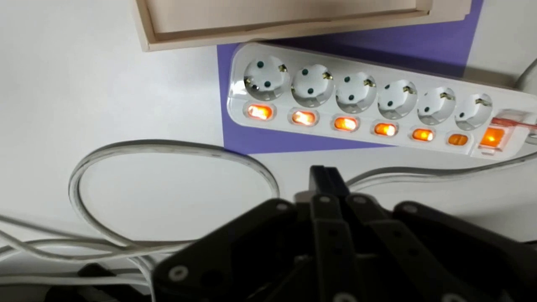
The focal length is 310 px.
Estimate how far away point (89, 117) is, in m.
0.298
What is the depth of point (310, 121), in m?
0.289
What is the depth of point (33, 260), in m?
0.358
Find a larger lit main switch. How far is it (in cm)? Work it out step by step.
Location: (491, 137)
Edges: (488, 147), (497, 128)
Size in pixels = sqrt((497 - 488)^2 + (147 - 128)^2) = 21 px
Actual size ≈ 2.2 cm
Distance from the camera = focal length * actual size / size in pixels = 310 * 2.2 / 21 = 32.5 cm
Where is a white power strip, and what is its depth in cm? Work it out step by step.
Location: (371, 112)
Edges: (377, 143), (388, 68)
Size in pixels = sqrt((388 - 377)^2 + (143 - 68)^2) = 76 px
Actual size ≈ 7.4 cm
Distance from the camera = focal length * actual size / size in pixels = 310 * 7.4 / 76 = 30.2 cm
